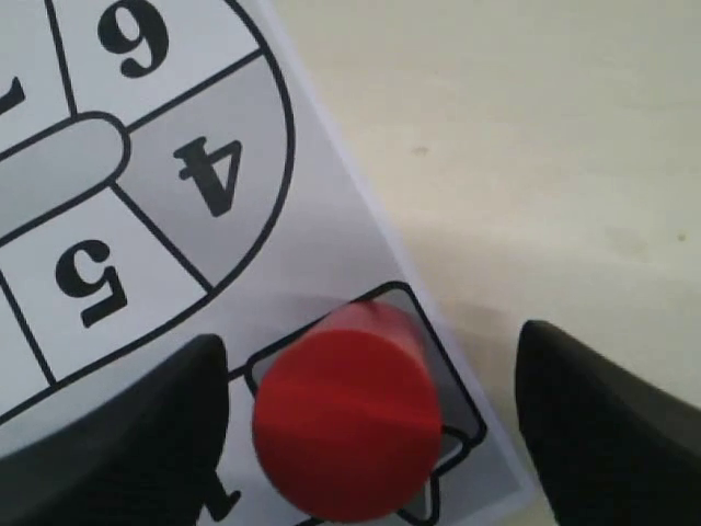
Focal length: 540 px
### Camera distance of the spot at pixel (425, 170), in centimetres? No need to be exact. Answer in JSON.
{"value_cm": 15}

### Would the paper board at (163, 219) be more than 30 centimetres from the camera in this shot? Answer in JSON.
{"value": false}

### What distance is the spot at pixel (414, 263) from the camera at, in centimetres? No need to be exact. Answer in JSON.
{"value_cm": 15}

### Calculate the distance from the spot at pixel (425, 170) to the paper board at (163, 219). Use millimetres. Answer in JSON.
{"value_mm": 77}

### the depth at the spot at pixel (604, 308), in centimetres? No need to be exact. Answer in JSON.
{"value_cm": 14}

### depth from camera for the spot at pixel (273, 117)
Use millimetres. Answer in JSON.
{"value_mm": 155}

